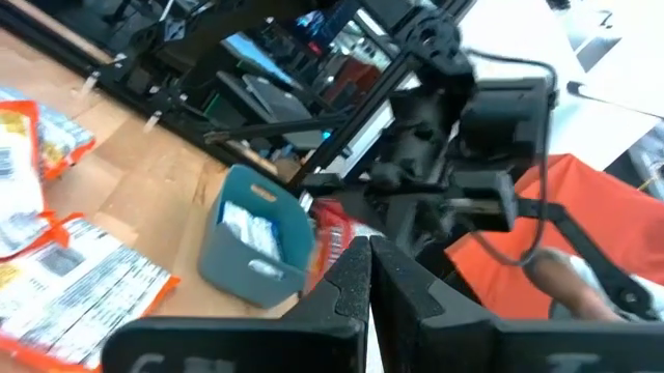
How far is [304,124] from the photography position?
0.701m

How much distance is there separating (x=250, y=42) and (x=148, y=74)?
35.11 inches

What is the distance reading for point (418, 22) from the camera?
1.136ft

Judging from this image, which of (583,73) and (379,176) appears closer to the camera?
(379,176)

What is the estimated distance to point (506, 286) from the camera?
7.203 ft

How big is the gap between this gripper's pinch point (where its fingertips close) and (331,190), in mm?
208

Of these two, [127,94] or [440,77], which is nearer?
[440,77]

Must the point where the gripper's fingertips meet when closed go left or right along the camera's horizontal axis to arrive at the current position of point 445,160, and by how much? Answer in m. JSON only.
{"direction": "right", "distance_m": 0.091}

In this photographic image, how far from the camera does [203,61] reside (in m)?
1.029

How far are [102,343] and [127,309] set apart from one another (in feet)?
0.117

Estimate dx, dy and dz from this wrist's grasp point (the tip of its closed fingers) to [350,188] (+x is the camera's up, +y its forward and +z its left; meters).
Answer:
(0.021, 0.197, -0.003)

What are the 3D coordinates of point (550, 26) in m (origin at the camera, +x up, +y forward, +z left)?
(1.333, 2.693, -1.745)

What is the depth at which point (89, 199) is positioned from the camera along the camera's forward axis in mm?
372

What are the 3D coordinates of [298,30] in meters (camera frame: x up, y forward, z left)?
(0.618, 1.290, 0.143)

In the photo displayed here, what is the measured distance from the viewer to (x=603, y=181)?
6.949 feet

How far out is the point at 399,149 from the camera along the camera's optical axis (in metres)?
0.299

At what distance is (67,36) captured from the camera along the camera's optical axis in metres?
0.631

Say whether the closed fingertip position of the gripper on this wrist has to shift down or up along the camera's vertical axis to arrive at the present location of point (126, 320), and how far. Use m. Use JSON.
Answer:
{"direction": "down", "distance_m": 0.086}

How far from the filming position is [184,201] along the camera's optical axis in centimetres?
49.7

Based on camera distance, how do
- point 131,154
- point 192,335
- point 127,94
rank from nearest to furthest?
point 192,335
point 131,154
point 127,94

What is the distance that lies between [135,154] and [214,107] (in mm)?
613

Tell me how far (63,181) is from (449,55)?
43.0cm

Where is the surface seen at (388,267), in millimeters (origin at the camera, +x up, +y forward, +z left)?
(-19, 81, -13)

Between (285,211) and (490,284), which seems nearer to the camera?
(285,211)

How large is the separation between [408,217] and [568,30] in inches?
129.96

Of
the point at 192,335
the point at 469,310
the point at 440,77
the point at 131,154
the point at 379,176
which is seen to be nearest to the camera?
the point at 192,335

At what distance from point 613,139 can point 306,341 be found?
134.57 inches
